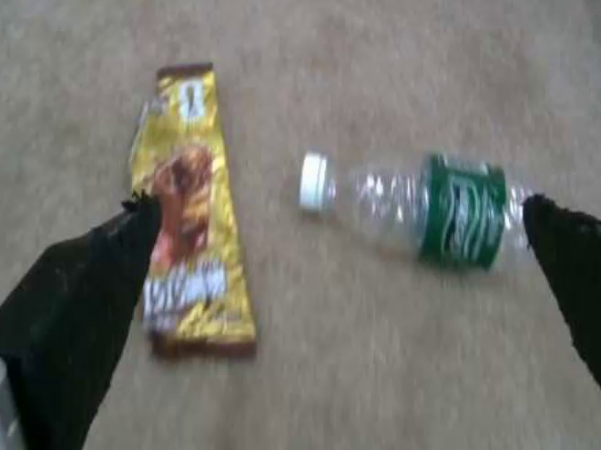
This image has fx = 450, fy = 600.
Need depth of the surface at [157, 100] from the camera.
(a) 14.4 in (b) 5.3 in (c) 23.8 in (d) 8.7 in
(a) 14.4 in
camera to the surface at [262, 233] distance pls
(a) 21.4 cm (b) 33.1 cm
(b) 33.1 cm
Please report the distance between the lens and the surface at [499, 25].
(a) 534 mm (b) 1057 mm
(a) 534 mm
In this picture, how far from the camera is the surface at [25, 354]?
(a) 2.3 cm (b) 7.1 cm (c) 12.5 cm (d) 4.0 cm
(b) 7.1 cm
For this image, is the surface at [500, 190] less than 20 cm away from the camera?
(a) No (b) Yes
(a) No
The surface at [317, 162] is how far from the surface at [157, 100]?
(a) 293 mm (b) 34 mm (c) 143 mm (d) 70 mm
(c) 143 mm
